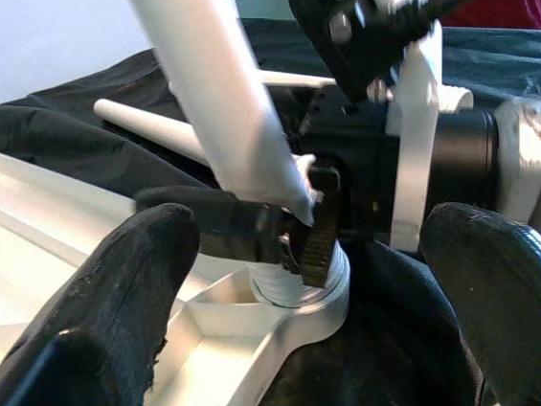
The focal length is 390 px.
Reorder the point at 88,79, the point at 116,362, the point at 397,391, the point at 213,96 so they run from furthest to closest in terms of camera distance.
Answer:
the point at 88,79
the point at 397,391
the point at 213,96
the point at 116,362

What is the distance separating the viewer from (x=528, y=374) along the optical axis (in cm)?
6.4

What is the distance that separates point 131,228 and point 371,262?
0.526ft

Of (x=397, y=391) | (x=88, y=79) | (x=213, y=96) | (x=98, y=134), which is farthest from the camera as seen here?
(x=88, y=79)

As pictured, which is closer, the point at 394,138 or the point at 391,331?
the point at 394,138

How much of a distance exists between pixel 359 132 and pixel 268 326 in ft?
0.367

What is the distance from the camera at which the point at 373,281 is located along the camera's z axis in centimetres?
20.7

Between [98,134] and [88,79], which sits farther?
[88,79]

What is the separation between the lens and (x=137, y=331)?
2.70 inches

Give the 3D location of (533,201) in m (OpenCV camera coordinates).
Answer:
(0.079, 0.000, 0.115)

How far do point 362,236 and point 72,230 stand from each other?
0.698 feet

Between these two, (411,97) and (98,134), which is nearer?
(411,97)

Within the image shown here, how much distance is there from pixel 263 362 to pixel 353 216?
0.084 metres

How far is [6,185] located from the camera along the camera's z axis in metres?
0.334

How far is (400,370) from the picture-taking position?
0.575 ft

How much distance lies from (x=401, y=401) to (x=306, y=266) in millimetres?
79

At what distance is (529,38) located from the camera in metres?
0.450

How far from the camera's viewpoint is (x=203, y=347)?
0.649 ft

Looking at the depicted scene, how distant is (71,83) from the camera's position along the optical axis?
548mm

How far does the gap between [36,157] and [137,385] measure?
1.316 ft

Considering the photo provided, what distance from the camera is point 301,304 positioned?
192 mm

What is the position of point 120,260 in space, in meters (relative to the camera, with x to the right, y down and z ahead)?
(-0.026, 0.010, 0.068)

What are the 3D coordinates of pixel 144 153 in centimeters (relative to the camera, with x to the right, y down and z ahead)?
(-10.8, -4.2, 33.7)
